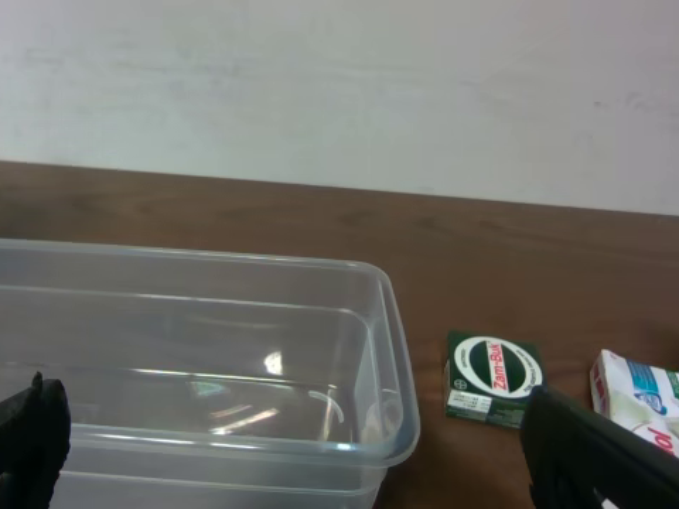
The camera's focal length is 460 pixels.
Q1. Turning the photo upside down by spinning it 180 degrees, on which side would the green Zam-Buk box at x=494, y=369 appear, right or left?
A1. left

Q2. If the image were mirrored left to right before planning, on which side, right or left, would the green Zam-Buk box at x=494, y=369 appear?
A2. left

